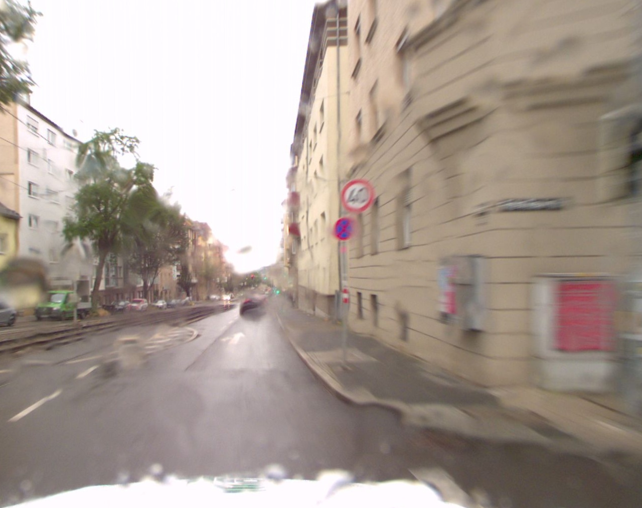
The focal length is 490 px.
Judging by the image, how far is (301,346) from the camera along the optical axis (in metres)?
12.5

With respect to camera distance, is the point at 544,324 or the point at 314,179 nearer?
the point at 544,324

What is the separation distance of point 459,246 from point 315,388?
3.21 metres

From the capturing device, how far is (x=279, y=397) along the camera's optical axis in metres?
6.85

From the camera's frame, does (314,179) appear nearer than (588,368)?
No

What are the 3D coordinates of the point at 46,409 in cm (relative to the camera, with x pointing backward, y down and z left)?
(-595, 211, 378)

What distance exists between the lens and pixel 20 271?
3355 centimetres

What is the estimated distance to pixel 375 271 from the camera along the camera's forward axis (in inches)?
574

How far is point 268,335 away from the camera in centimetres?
1706

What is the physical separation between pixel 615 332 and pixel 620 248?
1118 mm

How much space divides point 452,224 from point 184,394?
5153 millimetres

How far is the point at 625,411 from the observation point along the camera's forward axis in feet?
18.0

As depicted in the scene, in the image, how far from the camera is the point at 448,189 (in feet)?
28.3

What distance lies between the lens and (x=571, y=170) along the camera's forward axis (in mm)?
7358

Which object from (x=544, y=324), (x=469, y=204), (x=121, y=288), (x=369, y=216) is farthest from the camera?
(x=121, y=288)

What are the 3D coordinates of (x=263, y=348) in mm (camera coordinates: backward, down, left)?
(-12989, 2523, 1642)

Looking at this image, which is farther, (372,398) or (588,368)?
(588,368)

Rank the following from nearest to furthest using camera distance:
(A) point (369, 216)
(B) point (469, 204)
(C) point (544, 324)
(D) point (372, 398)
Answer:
(D) point (372, 398) < (C) point (544, 324) < (B) point (469, 204) < (A) point (369, 216)

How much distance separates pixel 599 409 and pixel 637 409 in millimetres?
330

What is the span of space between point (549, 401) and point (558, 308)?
4.08 ft

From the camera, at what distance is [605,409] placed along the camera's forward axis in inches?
235

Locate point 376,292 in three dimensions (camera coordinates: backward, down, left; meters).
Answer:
(-14.61, 1.14, -1.42)

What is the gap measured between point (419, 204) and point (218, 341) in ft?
23.7
